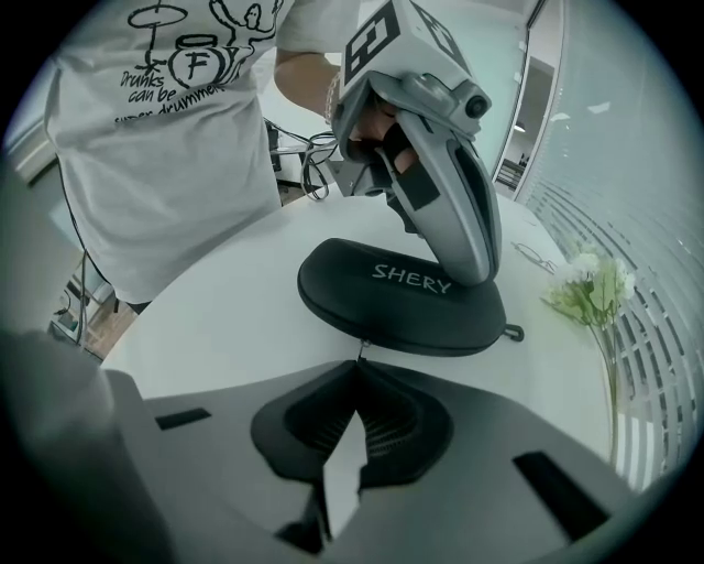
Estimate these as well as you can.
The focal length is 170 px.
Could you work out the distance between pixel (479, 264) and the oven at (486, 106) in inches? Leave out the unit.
Not visible
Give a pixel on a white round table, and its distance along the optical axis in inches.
(220, 320), 6.8 inches
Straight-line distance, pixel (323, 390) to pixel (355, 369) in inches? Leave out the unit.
0.9
